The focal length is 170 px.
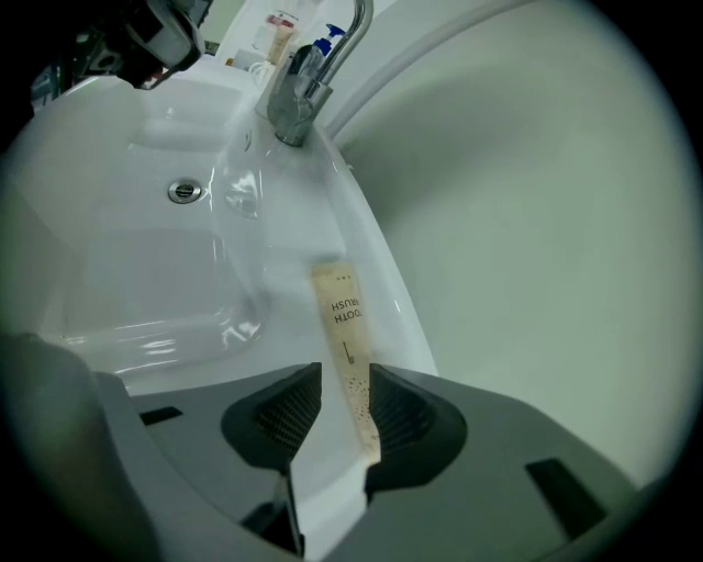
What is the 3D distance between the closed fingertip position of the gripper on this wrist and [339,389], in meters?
0.057

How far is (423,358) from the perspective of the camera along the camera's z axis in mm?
171

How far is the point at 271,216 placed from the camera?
16.5cm

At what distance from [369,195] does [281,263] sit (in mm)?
276

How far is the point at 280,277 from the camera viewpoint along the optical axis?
0.487ft

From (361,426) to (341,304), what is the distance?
0.406 feet

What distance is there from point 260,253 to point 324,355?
4.45 inches

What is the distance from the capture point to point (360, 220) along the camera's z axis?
197mm

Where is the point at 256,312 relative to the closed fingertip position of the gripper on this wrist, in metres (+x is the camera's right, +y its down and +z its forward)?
(-0.071, -0.026, 0.019)

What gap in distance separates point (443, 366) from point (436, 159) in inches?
14.36

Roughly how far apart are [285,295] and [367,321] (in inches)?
3.43

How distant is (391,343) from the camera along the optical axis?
165mm

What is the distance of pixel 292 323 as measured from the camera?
0.139 m

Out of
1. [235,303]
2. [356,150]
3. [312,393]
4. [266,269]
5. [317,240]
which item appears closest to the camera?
[312,393]

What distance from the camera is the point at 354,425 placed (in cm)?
12.7

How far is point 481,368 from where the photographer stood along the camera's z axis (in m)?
0.204

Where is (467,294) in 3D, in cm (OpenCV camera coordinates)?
(17.9, 2.2, 22.4)

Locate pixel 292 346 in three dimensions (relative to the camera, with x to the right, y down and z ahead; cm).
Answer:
(-4.9, 5.6, 13.0)

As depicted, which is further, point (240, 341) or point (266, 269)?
point (266, 269)

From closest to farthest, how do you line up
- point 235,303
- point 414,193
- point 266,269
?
point 235,303 → point 266,269 → point 414,193

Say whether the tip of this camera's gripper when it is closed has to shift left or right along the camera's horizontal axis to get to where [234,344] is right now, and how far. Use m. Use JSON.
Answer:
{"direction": "left", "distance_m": 0.079}

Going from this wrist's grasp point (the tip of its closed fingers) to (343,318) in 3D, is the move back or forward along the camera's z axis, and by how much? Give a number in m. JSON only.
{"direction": "forward", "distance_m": 0.055}

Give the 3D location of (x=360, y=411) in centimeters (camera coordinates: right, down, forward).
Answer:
(1.0, 12.5, 13.5)

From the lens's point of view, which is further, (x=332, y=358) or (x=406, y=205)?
(x=406, y=205)

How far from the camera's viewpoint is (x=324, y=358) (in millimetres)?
142

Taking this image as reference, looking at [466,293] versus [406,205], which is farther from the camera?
[406,205]

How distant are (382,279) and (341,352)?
8.9 centimetres
